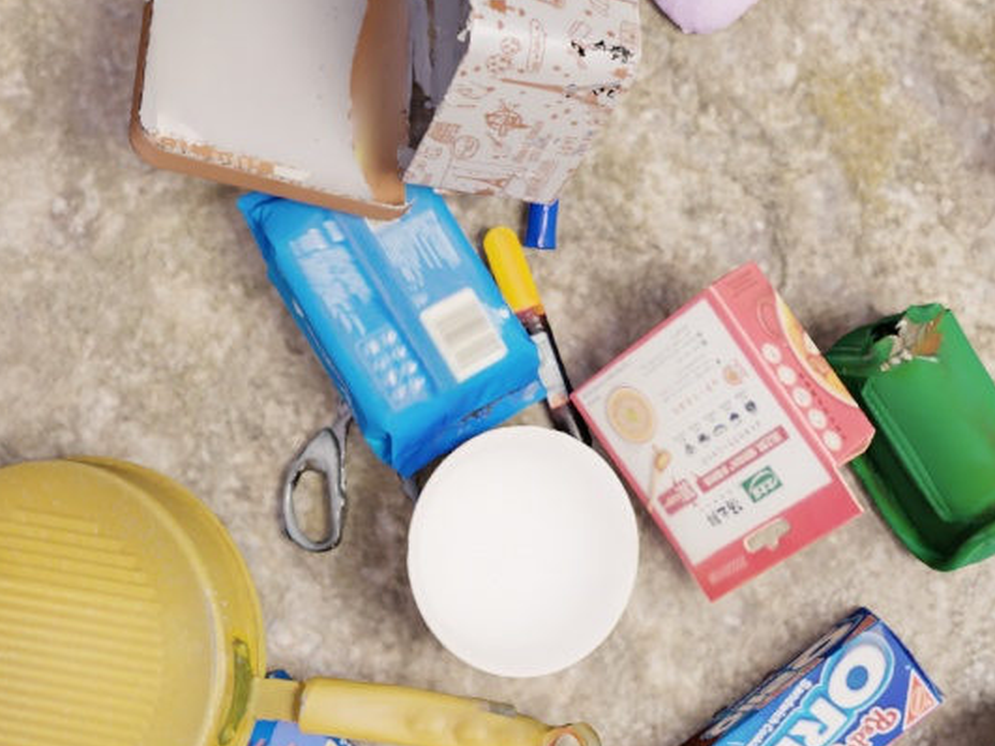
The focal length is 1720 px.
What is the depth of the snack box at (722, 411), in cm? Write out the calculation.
Opposite edges: (657, 324), (813, 543)
Actual size across the view ≈ 13.0 cm
Apparent size = √((813 − 657)² + (543 − 324)²) = 269 px
Depth = focal length × actual size / apparent size = 1720 × 13.0 / 269 = 83.1 cm
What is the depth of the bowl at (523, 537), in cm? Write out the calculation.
Opposite edges: (523, 426), (523, 677)
Actual size across the view ≈ 12.2 cm
Apparent size = 677 − 426 = 251 px
Depth = focal length × actual size / apparent size = 1720 × 12.2 / 251 = 83.6 cm
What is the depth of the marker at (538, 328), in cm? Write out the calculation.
Opposite edges: (497, 226), (585, 443)
Actual size across the view ≈ 11.9 cm
Apparent size = √((585 − 497)² + (443 − 226)²) = 234 px
Depth = focal length × actual size / apparent size = 1720 × 11.9 / 234 = 87.5 cm
